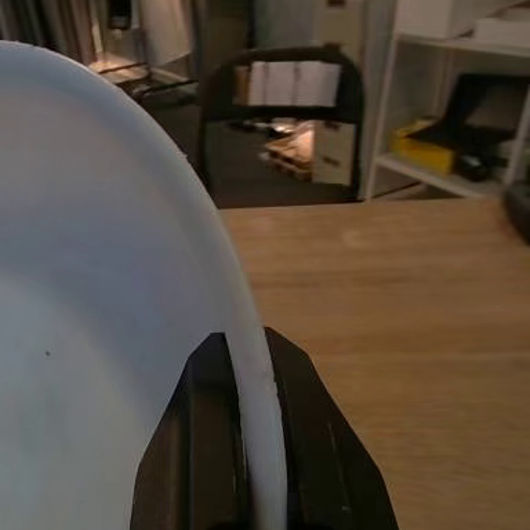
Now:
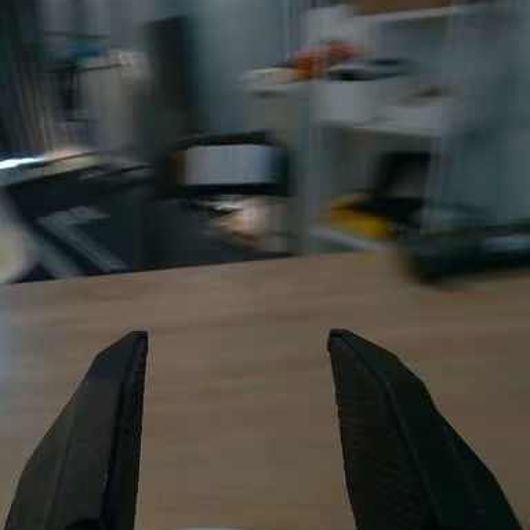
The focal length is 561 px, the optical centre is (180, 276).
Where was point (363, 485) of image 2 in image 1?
on the gripper
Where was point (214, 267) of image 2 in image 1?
[281, 209]
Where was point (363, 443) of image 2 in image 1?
on the gripper
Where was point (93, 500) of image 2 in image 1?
on the gripper
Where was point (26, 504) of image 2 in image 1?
on the gripper
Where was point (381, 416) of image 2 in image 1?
on the gripper
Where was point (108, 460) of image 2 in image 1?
on the gripper
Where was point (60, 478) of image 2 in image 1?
on the gripper
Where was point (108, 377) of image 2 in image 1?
on the gripper
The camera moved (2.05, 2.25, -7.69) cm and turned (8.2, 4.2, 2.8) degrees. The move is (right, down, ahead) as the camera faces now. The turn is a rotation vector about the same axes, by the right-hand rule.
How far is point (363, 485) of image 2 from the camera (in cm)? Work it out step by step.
Same point in image 1: it moves with the camera, so can't triangulate
Estimated depth ≈ 8.7 cm
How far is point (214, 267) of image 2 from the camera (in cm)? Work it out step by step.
Same point in image 1: (281, 209)
Lens distortion: small
Corrected for the turn = (281, 209) rotated by (-8.2, -4.2, -2.8) degrees = (237, 286)
Shift in x = 237 - 214 = 23 px
Pixels from centre = 237 - 180 = 57 px
Depth = (focal length · move right - pixels from centre · move ahead) / shift = (561 · 2.05 - 57 · (-7.69)) / 23 = (1150.05 - (-438.33)) / 23 = 1588.38 / 23 = 69.1 cm
